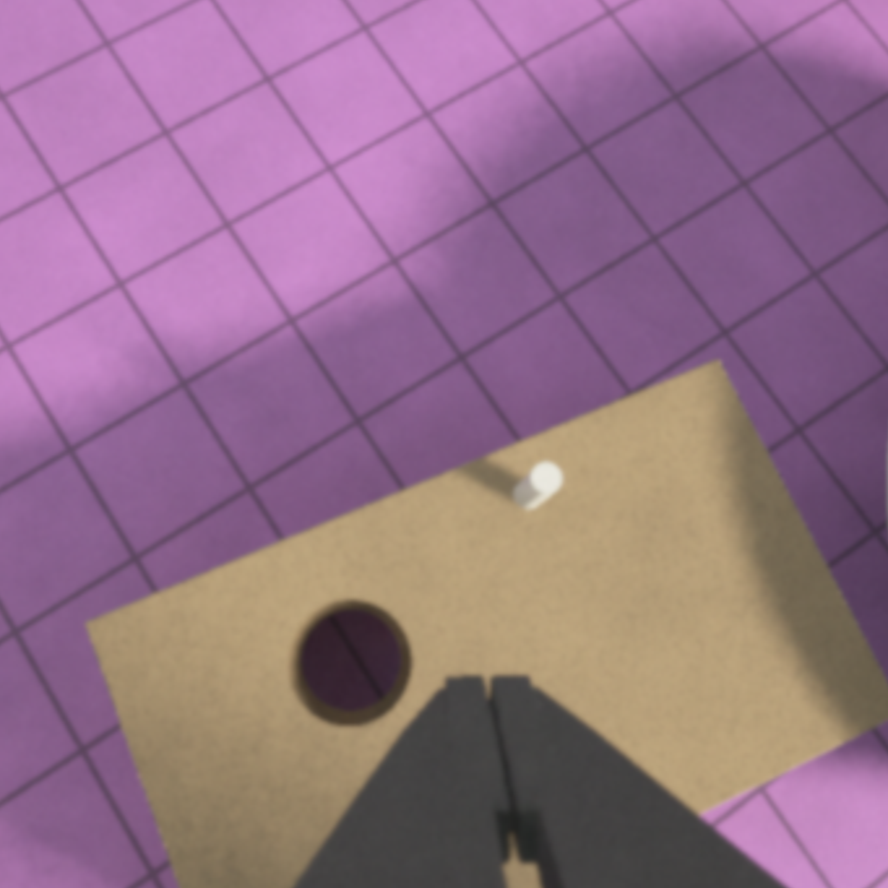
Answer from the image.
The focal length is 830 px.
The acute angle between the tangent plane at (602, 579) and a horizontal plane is 0°.
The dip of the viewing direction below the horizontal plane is 75°.
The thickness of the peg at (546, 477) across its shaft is 0.6 centimetres.
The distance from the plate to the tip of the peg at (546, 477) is 2.0 centimetres.
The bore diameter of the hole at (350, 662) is 2.7 centimetres.
